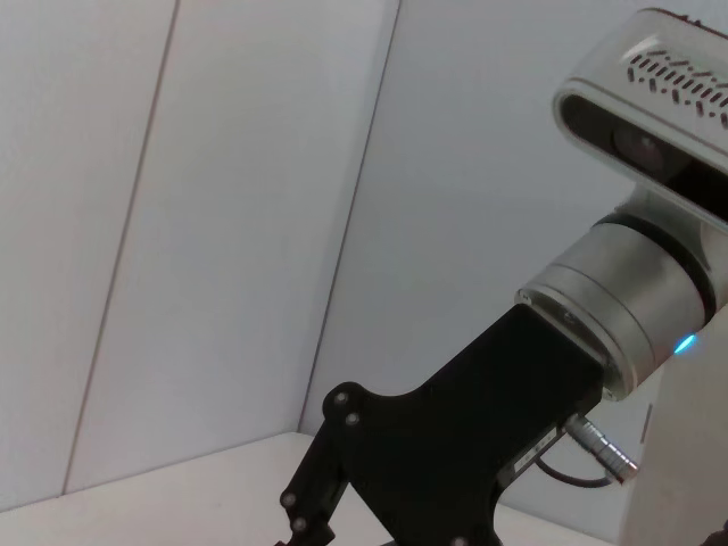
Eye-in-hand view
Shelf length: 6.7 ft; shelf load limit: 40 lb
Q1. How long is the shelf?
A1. 6.7 ft

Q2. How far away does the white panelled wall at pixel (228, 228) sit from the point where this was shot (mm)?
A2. 628 millimeters

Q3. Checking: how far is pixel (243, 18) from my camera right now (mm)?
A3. 580 millimeters

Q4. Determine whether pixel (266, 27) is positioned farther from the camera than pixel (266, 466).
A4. Nope

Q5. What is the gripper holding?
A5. Nothing that can be seen

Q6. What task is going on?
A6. No clear task can be made out from this view.

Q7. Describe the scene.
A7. A black gripper with jointed fingers is attached to a silver robot wrist, with a white camera mounted above it and a small blue light on the side. A metal cable connector sticks out near the gripper. Behind it are plain white panels with dark seams, above a pale surface.

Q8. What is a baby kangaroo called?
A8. A joey

